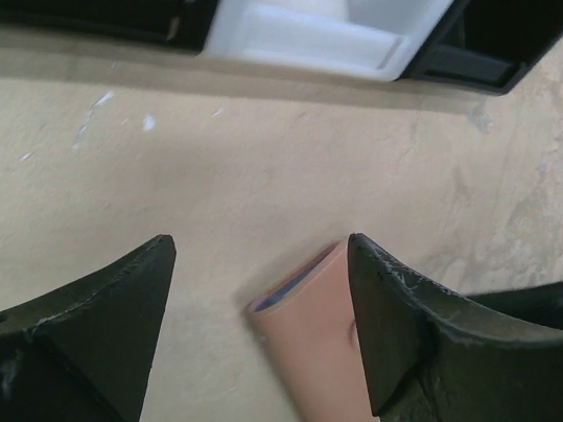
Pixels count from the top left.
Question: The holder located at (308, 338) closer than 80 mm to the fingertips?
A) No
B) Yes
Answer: A)

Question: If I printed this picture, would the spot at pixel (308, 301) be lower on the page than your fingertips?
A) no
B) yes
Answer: B)

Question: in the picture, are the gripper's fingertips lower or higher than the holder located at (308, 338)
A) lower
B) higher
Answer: B)

